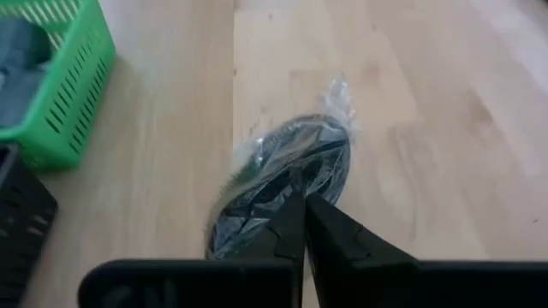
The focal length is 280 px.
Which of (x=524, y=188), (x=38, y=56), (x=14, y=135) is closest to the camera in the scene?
(x=14, y=135)

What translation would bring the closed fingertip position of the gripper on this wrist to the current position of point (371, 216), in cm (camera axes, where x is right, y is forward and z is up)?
(4.7, 5.7, -1.9)

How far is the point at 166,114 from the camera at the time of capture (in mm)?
215

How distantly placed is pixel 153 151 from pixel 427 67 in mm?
229

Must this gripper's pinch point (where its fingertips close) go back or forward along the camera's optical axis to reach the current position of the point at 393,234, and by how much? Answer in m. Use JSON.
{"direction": "forward", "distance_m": 0.051}

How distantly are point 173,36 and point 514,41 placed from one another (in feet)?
1.025

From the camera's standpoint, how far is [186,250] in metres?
0.160

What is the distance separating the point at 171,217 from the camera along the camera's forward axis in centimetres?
17.1

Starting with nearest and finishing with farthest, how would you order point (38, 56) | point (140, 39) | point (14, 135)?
point (14, 135) → point (38, 56) → point (140, 39)

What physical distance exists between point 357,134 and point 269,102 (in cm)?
7.2

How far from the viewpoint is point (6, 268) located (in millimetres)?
135

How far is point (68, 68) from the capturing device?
6.97 inches

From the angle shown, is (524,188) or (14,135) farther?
(524,188)

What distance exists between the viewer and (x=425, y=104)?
0.209 meters

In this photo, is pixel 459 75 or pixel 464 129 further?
pixel 459 75

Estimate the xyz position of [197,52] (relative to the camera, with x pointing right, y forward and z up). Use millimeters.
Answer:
(-72, 252, 93)

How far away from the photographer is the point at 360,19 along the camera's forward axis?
10.57 inches

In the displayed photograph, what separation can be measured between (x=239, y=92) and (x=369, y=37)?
0.436ft

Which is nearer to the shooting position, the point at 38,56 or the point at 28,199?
the point at 28,199

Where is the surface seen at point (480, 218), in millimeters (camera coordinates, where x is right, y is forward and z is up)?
(122, 163, -38)

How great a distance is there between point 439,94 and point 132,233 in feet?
0.787

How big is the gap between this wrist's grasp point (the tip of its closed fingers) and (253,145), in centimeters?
9.5

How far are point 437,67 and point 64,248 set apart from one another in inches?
11.81

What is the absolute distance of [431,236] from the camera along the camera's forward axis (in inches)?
6.24

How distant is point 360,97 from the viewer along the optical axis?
0.707 feet

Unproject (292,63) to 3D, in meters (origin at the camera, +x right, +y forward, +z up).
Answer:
(0.014, 0.239, 0.079)

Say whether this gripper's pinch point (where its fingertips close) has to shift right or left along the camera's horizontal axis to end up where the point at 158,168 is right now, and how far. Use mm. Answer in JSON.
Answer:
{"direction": "left", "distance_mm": 91}
